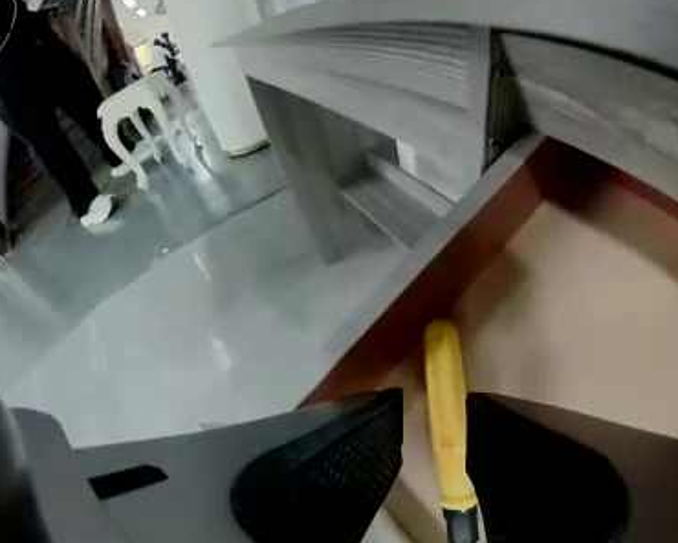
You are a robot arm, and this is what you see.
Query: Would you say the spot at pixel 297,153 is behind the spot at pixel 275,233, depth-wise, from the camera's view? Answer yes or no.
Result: No
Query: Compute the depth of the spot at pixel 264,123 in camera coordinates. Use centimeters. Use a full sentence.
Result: From the viewpoint of this photo, the spot at pixel 264,123 is 61.4 centimeters away.
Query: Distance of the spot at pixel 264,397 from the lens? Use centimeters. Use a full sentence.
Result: The spot at pixel 264,397 lies at roughly 76.0 centimeters from the camera.
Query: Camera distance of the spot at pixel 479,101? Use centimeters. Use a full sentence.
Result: The camera sees the spot at pixel 479,101 at a depth of 9.4 centimeters.
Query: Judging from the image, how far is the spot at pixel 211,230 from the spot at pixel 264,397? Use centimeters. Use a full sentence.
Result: The segment joining the spot at pixel 211,230 and the spot at pixel 264,397 has a length of 48.0 centimeters.
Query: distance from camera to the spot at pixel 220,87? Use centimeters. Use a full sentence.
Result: The camera is separated from the spot at pixel 220,87 by 88.6 centimeters.
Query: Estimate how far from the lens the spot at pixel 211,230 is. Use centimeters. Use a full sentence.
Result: The distance between the lens and the spot at pixel 211,230 is 81.2 centimeters.
